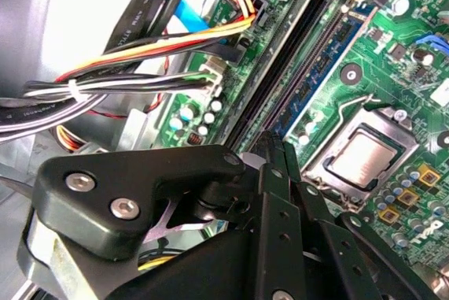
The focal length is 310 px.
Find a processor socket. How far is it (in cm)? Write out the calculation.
Position in the image: (358, 156)
Edge pixels: (329, 187), (393, 121)
Size in pixels = sqrt((393 - 329)^2 + (187 - 121)^2) = 92 px
Real size: about 5.7 cm
Distance from the camera = focal length * real size / size in pixels = 310 * 5.7 / 92 = 19.2 cm
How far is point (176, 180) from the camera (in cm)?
9.5
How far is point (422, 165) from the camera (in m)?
0.196
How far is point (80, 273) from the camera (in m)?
0.068
